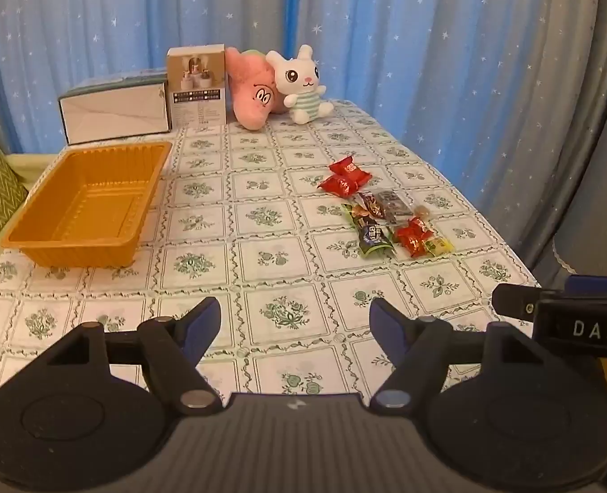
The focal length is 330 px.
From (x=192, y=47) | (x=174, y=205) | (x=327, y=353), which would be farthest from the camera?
(x=192, y=47)

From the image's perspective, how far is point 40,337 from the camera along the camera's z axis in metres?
0.290

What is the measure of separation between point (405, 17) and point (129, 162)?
87.2 cm

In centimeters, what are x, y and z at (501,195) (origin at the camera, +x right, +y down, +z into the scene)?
(81.2, -19.2, 118.1)

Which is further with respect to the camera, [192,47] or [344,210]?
[192,47]

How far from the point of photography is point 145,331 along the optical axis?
0.288 feet

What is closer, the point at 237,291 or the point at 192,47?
the point at 237,291

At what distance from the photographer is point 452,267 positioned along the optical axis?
0.431m

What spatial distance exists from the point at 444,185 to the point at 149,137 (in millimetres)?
643

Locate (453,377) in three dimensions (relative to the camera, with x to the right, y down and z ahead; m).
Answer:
(0.152, 0.135, 0.297)

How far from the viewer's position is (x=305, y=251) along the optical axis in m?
0.441

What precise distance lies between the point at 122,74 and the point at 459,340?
0.919 m

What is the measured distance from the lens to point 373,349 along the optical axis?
13.21 inches

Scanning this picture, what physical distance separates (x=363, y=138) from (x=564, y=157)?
3.041 ft

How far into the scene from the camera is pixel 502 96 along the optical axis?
37.37 inches

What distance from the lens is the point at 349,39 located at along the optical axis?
82.3 centimetres

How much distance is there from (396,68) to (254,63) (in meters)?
0.486

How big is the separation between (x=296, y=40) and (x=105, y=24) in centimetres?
63.2

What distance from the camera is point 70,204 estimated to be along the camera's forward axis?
471mm

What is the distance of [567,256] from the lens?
3.337 ft

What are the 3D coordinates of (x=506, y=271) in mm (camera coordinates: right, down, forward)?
(299, 42, 428)

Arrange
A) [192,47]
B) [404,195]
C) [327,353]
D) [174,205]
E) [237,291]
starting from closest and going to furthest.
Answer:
[327,353]
[237,291]
[174,205]
[404,195]
[192,47]

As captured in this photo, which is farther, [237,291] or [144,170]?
[144,170]
